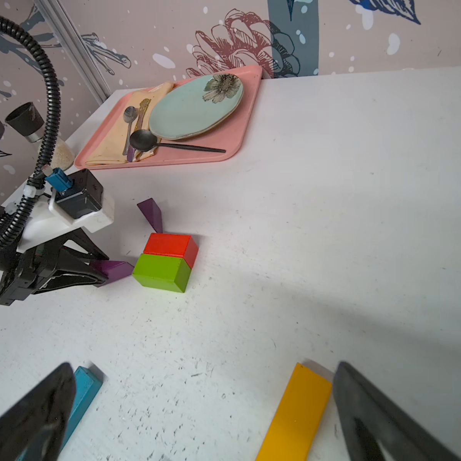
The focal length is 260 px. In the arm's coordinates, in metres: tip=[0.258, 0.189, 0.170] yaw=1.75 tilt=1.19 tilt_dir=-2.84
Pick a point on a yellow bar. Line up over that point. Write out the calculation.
Yellow bar: at (296, 411)
Where the gripper would land: (263, 424)
Error right in the picture ~ 0.028 m
Error up in the picture ~ 0.006 m
Picture right, in the arm's axes = (cos(yaw), sin(yaw)) = (cos(1.75), sin(1.75)) = (-0.178, 0.984)
Picture up, in the arm's axes = (-sin(yaw), cos(yaw)) = (-0.984, -0.178)
Move = error right * picture right + error up * picture up = 0.028 * (-0.178, 0.984) + 0.006 * (-0.984, -0.178) = (-0.011, 0.026) m
New position = tip + move = (0.258, 0.189) + (-0.011, 0.026) = (0.247, 0.215) m
Distance to move = sqrt((-0.011)**2 + 0.026**2) = 0.028 m
Already lined up (within 0.02 m)? 0.028 >= 0.02, so no
